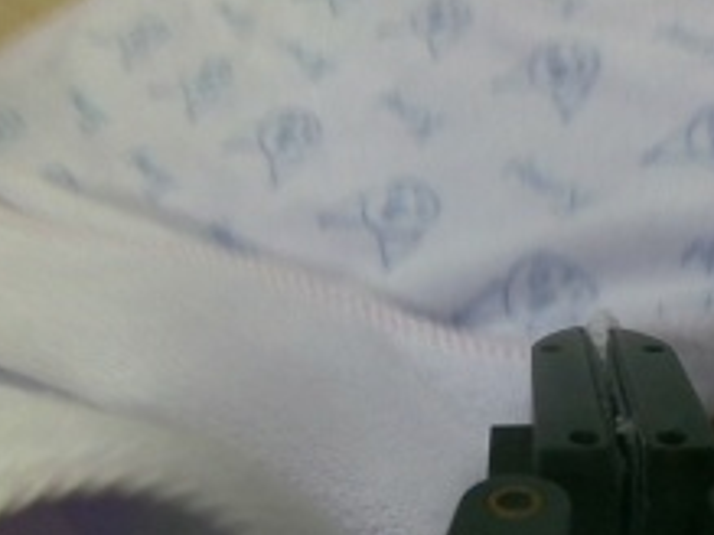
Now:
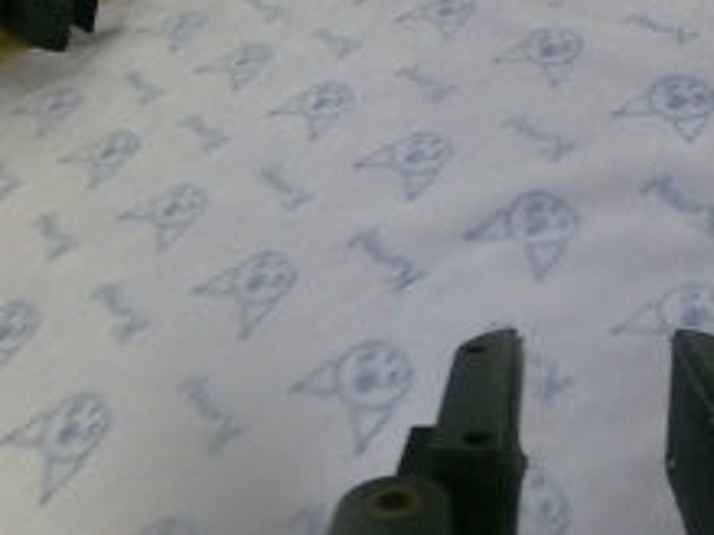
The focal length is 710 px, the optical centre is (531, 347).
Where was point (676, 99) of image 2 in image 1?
moved
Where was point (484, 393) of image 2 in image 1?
on the gripper
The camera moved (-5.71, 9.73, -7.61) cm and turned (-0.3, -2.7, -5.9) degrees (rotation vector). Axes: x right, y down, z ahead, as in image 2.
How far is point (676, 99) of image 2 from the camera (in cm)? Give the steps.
Same point in image 1: it moved, so can't triangulate
Depth ≈ 21.0 cm
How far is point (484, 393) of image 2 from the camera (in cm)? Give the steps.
Same point in image 1: it moves with the camera, so can't triangulate
Depth ≈ 8.8 cm
